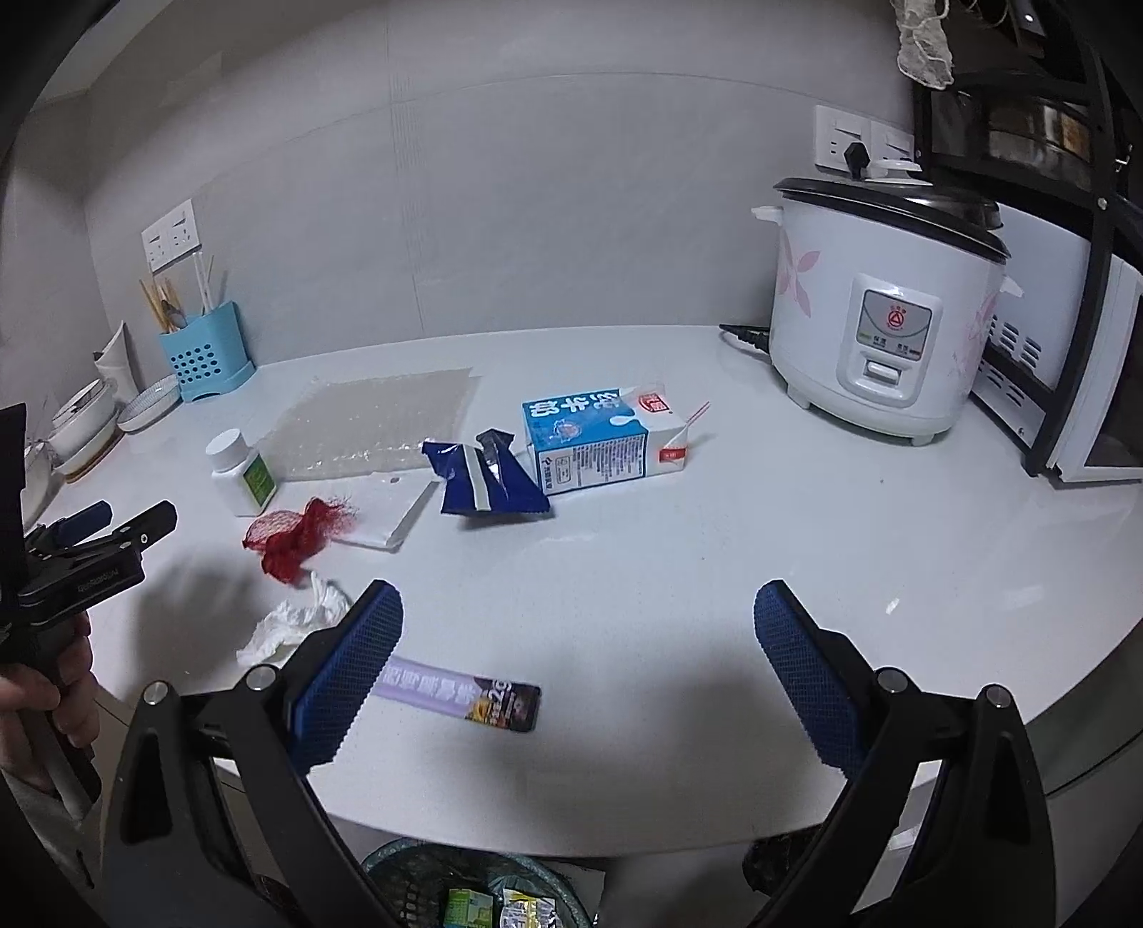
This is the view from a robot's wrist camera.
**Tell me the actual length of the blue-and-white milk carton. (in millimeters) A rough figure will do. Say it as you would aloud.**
One hundred thirteen millimetres

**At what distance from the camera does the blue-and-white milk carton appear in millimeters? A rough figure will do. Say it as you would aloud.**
Two hundred eighty-seven millimetres

